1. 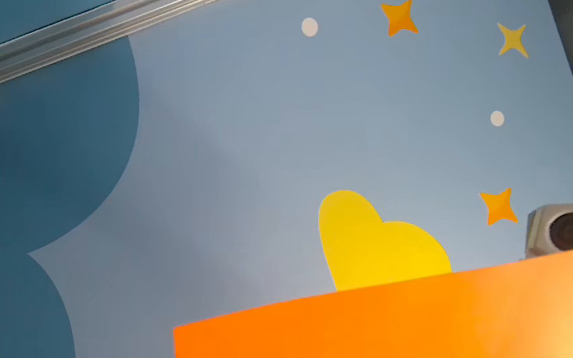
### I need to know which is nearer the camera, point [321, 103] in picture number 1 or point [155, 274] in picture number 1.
Point [155, 274] in picture number 1

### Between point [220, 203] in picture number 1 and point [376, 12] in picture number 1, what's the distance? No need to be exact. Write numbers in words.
Thirteen inches

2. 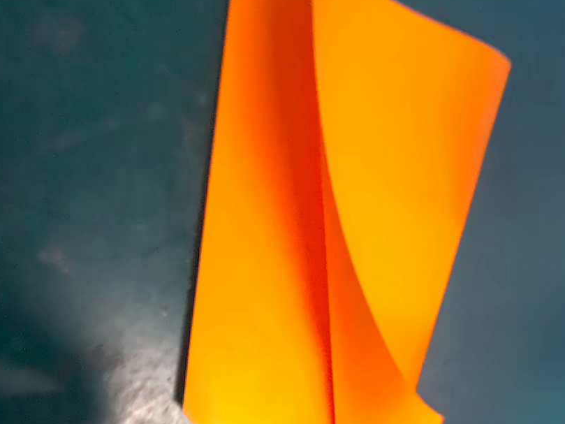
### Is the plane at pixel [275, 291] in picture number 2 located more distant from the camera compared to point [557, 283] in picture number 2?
No

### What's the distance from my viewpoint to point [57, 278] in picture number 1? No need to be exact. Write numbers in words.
Twenty-two inches

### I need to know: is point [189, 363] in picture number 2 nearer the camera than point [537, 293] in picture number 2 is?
Yes

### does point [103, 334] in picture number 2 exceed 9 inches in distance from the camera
No

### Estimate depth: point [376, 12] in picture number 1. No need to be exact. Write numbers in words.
Twenty-eight inches

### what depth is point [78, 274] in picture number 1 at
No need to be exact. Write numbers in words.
Twenty-two inches

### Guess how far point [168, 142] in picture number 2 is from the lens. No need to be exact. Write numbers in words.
Four inches

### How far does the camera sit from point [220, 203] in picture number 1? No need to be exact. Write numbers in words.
Twenty-four inches

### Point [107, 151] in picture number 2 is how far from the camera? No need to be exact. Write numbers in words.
Four inches

